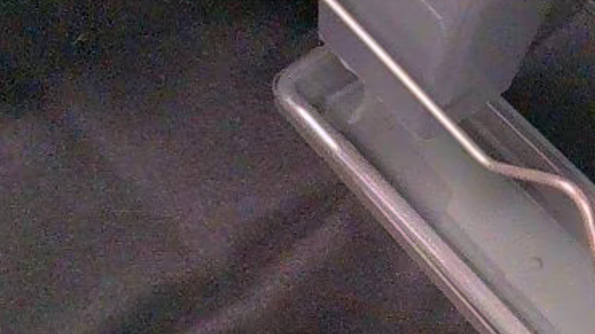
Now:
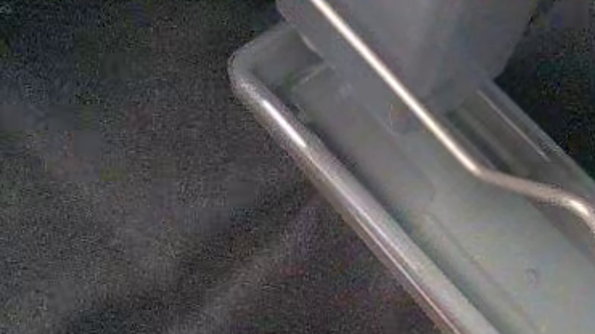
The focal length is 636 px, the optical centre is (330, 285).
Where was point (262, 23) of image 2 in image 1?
[304, 47]
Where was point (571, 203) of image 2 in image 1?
[560, 183]
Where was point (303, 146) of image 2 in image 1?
[338, 151]
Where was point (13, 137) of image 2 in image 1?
[90, 145]
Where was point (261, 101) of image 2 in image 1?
[302, 114]
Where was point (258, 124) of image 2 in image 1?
[298, 133]
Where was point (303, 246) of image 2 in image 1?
[338, 238]
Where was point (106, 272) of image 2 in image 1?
[170, 259]
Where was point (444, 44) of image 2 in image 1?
[461, 63]
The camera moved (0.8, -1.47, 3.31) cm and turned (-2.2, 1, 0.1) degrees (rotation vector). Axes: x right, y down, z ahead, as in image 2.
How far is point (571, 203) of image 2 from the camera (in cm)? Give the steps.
Same point in image 1: (560, 183)
Lens distortion: small
With the camera's turn undone = (560, 183) rotated by (2.2, -1, -0.1) degrees = (549, 158)
Parallax in y = 158 - 203 = -45 px
Pixels from centre = 158 - 285 = -127 px
Depth = (focal length * move down - pixels from centre * move ahead) / parallax = (636 * (-1.47) - (-127) * 3.31) / (-45) = (-934.92 - (-420.37)) / (-45) = -514.55 / (-45) = 11.4 cm
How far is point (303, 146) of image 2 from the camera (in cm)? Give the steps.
Same point in image 1: (338, 151)
Lens distortion: small
With the camera's turn undone = (338, 151) rotated by (2.2, -1, -0.1) degrees = (327, 125)
Parallax in x = 327 - 303 = 24 px
Pixels from centre = 327 - 330 = -3 px
Depth = (focal length * move right - pixels from centre * move ahead) / parallax = (636 * 0.8 - (-3) * 3.31) / 24 = (508.8 - (-9.93)) / 24 = 518.73 / 24 = 21.6 cm
